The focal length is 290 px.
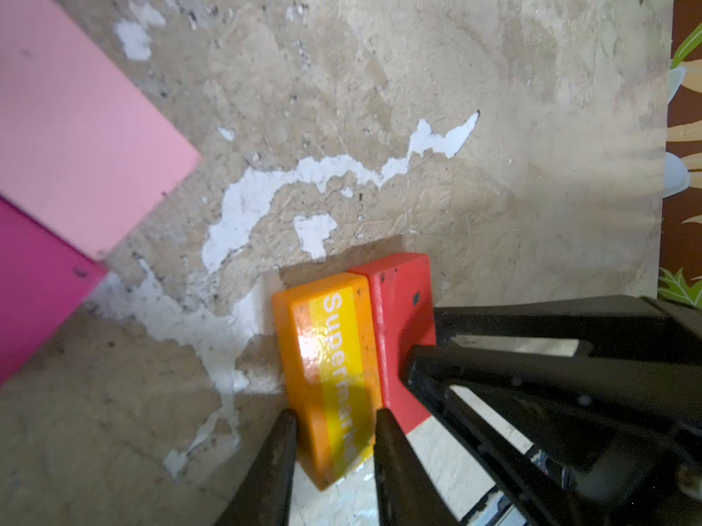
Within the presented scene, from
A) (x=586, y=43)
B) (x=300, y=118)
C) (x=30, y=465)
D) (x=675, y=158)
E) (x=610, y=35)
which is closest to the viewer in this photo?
(x=30, y=465)

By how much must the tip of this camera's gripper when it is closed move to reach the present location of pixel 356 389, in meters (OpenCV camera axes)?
(0.008, -0.012, 0.001)

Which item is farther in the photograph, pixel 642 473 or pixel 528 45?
pixel 528 45

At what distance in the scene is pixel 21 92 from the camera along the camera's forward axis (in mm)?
47

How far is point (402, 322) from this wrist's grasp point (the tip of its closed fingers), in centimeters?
4.1

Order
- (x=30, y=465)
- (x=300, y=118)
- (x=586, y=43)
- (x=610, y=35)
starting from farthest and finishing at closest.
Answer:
(x=610, y=35), (x=586, y=43), (x=300, y=118), (x=30, y=465)

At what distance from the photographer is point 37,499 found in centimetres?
6.2

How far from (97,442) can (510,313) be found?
0.133m

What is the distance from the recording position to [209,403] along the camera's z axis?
8.2cm

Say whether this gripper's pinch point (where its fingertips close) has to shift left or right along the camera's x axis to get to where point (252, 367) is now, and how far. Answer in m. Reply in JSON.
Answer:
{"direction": "left", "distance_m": 0.024}

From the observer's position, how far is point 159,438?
0.075m

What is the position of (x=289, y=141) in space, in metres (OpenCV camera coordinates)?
(-0.020, -0.036, 0.092)

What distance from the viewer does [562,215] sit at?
0.219 meters

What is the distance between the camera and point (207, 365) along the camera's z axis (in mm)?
81

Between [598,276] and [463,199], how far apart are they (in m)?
0.210

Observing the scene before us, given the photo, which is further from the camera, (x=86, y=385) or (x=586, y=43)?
(x=586, y=43)

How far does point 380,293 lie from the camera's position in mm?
99

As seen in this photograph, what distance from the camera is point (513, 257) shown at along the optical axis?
0.181 m

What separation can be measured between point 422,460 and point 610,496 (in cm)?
7.4

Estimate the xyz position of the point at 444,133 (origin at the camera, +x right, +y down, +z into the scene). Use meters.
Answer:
(0.042, -0.055, 0.136)

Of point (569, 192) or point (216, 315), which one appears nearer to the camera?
point (216, 315)

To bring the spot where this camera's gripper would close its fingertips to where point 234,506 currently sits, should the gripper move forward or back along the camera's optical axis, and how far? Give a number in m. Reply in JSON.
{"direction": "back", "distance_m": 0.036}

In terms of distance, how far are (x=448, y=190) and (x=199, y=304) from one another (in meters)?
0.114

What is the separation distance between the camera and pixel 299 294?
8.7 centimetres

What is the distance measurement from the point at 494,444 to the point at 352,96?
0.389 ft

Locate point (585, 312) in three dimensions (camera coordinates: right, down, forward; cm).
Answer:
(8.3, 1.6, 11.0)
